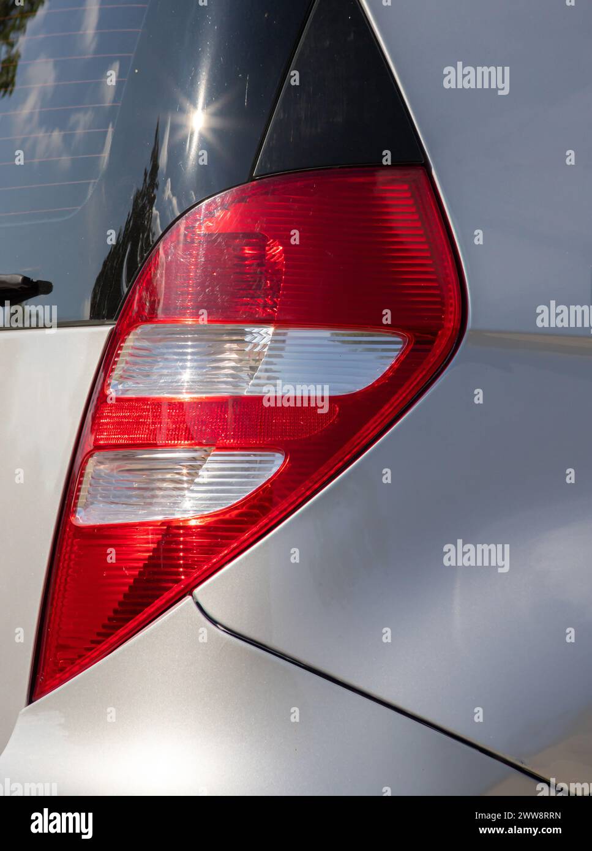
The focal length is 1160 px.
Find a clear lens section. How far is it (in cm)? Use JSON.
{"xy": [248, 358], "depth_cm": 87.5}
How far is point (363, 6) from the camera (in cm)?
88.7
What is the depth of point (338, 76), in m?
0.883
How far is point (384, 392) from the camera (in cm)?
87.6
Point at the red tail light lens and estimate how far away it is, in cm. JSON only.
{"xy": [242, 388], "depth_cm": 87.5}
